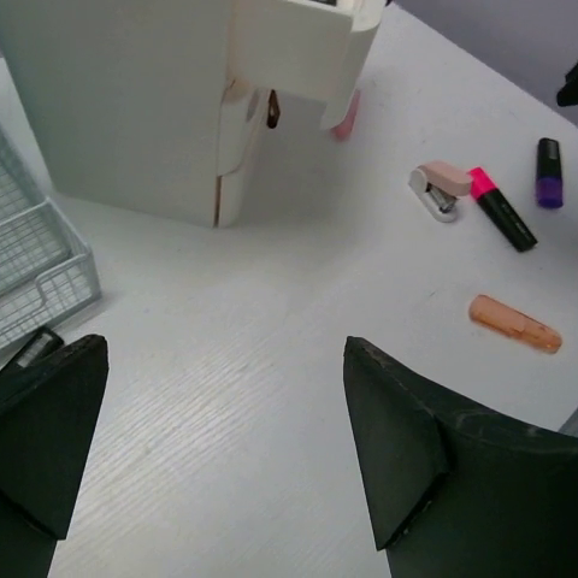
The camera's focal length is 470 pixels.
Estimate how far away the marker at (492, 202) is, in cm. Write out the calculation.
Actual size: about 10.7 cm
Edge pixels: (469, 171), (528, 250)
Apparent size = sqrt((528 - 469)^2 + (250 - 171)^2) = 99 px
Distance = focal length * actual size / apparent size = 470 * 10.7 / 99 = 50.8 cm
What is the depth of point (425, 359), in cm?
42.6
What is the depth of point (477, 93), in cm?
61.3
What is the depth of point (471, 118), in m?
0.588
